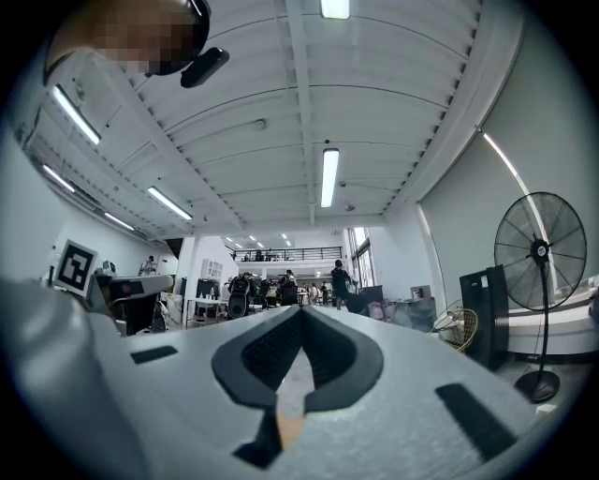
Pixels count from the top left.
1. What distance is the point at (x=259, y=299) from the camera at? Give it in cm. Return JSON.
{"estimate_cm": 342}
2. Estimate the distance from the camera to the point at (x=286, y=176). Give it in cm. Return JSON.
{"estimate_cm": 227}
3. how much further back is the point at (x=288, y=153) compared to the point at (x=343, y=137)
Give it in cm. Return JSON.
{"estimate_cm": 24}
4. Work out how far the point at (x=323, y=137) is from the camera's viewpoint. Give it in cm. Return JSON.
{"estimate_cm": 161}
